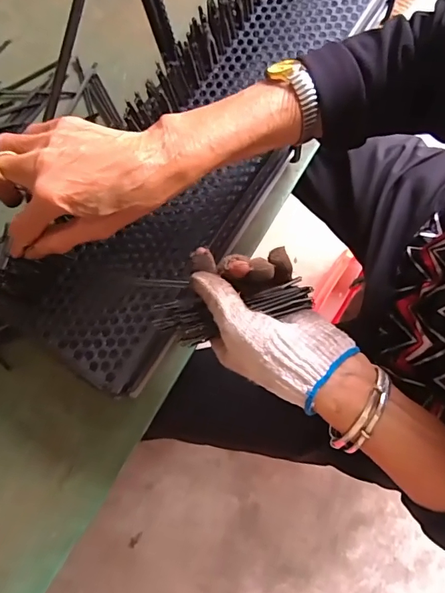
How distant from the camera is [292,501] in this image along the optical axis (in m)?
1.015

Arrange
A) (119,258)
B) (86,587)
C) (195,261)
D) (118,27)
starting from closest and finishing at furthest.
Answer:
(195,261) → (119,258) → (118,27) → (86,587)

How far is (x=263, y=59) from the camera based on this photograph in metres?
0.416

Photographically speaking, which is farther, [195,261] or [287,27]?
[287,27]

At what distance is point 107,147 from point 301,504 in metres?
0.946

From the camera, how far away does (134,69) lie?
54.0 centimetres

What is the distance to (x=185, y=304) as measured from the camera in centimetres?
34.9

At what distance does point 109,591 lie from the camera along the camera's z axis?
0.988 meters

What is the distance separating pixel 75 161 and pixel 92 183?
19 mm

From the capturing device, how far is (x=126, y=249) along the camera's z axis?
0.414m

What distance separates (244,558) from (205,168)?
930 mm

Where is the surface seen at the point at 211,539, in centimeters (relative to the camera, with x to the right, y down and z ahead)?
(-1.6, 51.1, 99.5)

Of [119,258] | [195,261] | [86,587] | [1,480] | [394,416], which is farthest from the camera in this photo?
[86,587]

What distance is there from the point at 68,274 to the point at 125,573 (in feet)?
2.731

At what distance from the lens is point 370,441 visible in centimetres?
29.1

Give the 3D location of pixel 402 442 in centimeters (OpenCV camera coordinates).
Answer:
(11.9, 9.3, 28.7)

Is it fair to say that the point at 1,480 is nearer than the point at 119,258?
No

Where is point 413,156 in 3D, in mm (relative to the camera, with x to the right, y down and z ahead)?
(239, -177, 509)

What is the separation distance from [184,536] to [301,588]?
0.263 m

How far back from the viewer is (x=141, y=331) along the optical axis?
387 millimetres

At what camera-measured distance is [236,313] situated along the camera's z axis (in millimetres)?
309

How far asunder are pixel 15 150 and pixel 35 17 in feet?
1.268

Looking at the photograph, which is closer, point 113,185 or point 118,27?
point 113,185
